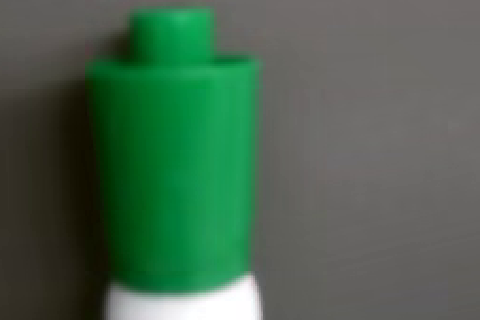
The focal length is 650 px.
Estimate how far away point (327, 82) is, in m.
0.089
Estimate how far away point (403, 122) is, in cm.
9.1
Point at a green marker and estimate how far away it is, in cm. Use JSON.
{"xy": [174, 105], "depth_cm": 6.9}
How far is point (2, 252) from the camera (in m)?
0.089
